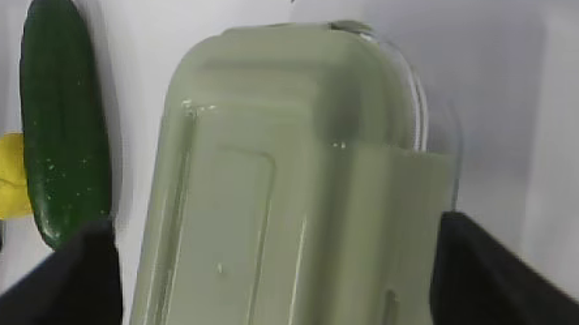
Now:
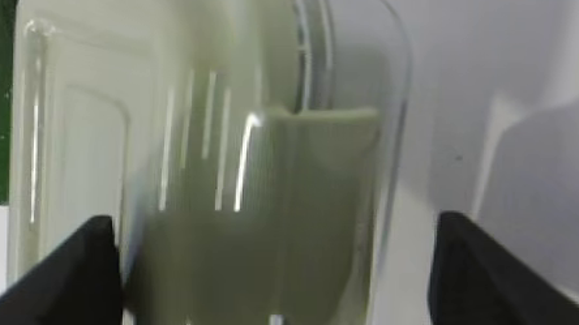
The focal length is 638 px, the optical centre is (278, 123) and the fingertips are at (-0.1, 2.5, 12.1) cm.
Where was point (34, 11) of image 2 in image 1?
[189, 93]
